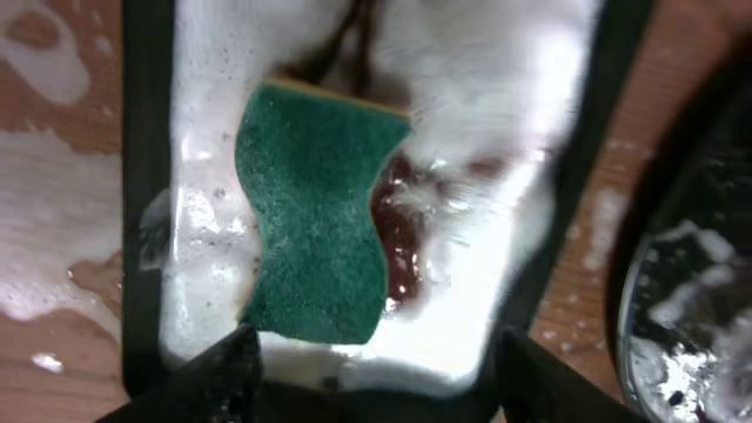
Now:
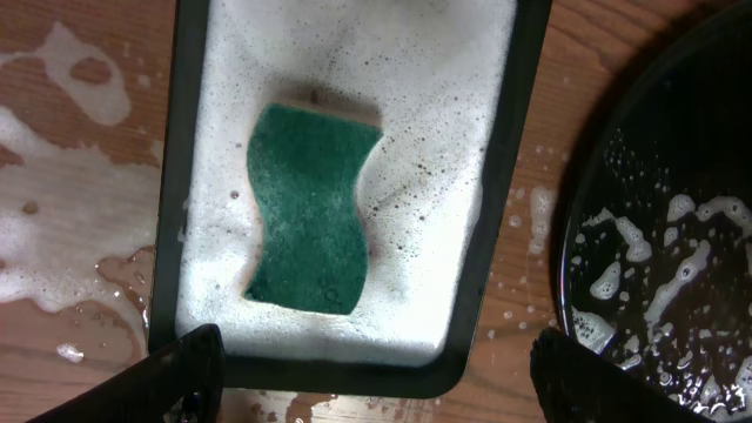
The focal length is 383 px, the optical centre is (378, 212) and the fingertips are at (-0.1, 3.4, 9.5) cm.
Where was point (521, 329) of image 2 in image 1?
[563, 351]
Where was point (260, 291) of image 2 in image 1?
[257, 319]
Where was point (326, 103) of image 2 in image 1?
[338, 82]
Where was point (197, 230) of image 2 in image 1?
[180, 239]
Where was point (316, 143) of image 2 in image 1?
[324, 141]
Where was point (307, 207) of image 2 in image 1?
[313, 222]
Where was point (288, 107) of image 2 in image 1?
[286, 91]
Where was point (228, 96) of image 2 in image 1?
[213, 67]
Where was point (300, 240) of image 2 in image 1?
[305, 261]
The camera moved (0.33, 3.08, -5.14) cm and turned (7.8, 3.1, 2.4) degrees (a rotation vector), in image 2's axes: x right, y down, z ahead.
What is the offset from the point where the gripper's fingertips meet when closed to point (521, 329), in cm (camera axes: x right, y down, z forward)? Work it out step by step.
Match in image 1: (563, 351)
Lens distortion: small
With the camera's turn undone = (563, 351) rotated by (-7.8, -3.1, -2.4) degrees = (555, 401)
Disparity in y = 401 − 329 = 72 px
Pixels from centre = 401 − 212 = 189 px
Depth = (focal length × move down − pixels from centre × move ahead) / disparity = (383 × 3.08 − 189 × (-5.14)) / 72 = (1179.64 − (-971.46)) / 72 = 2151.1 / 72 = 29.9 cm
Right of the camera = (x − centre x) × depth / focal length = (521 − 378) × 29.9 / 383 = 11.2 cm
Down from the camera = (y − centre y) × depth / focal length = (329 − 212) × 29.9 / 383 = 9.1 cm
From the fingertips = (right, down, depth) − fingertips = (11.2, 9.1, 29.9) − (-0.1, 3.4, 9.5) = (11.3, 5.7, 20.4) cm
Between the fingers? no
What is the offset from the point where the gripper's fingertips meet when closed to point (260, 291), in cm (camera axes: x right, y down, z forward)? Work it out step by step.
Match in image 1: (257, 319)
Lens distortion: small
With the camera's turn undone = (257, 319) rotated by (-7.8, -3.1, -2.4) degrees = (233, 386)
Disparity in y = 386 − 291 = 95 px
Pixels from centre = 386 − 212 = 174 px
Depth = (focal length × move down − pixels from centre × move ahead) / disparity = (383 × 3.08 − 174 × (-5.14)) / 95 = (1179.64 − (-894.36)) / 95 = 2074 / 95 = 21.8 cm
Right of the camera = (x − centre x) × depth / focal length = (260 − 378) × 21.8 / 383 = -6.7 cm
Down from the camera = (y − centre y) × depth / focal length = (291 − 212) × 21.8 / 383 = 4.5 cm
From the fingertips = (right, down, depth) − fingertips = (-6.7, 4.5, 21.8) − (-0.1, 3.4, 9.5) = (-6.6, 1.1, 12.3) cm
Between the fingers? no
